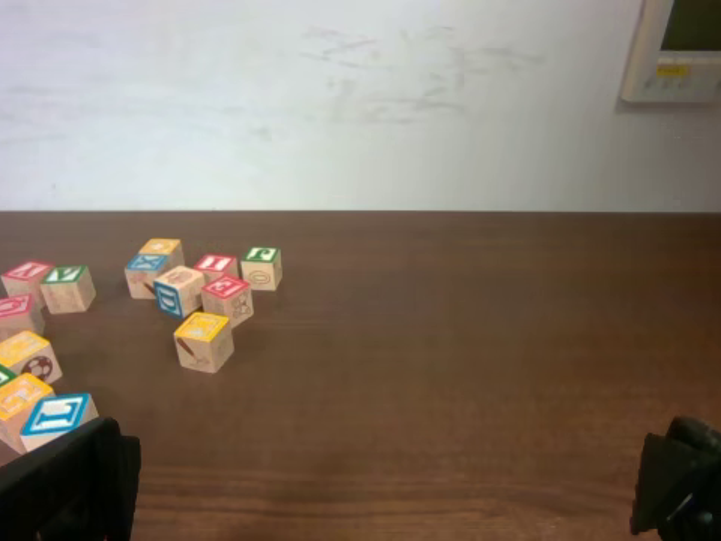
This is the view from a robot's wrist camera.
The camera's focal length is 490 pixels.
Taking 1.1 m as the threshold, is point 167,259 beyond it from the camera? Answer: No.
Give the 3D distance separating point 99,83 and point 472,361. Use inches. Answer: 19.7 in.
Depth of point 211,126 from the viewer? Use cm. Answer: 57.4 cm.
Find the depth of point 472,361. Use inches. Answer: 14.9 in.
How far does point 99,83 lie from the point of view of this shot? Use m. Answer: 0.545 m.
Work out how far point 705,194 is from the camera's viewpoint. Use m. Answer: 0.633 m.
